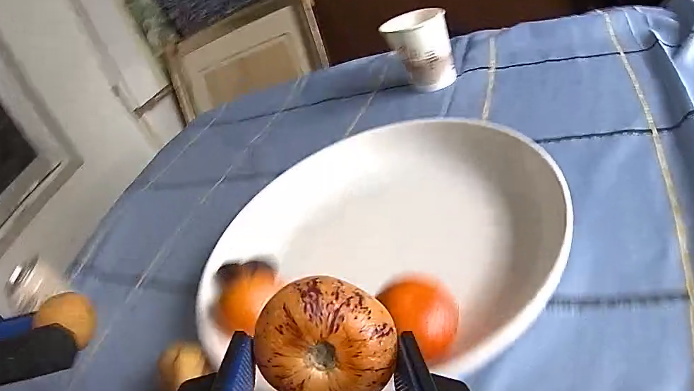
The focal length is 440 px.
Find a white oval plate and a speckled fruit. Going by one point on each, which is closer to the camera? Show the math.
White oval plate: pixel (462, 202), depth ≈ 30.9 cm
Speckled fruit: pixel (324, 346), depth ≈ 11.5 cm
Compare the depths: 11.5 < 30.9
Closer: speckled fruit
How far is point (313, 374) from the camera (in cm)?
11.5
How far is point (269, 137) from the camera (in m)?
0.563
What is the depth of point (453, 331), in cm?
20.6
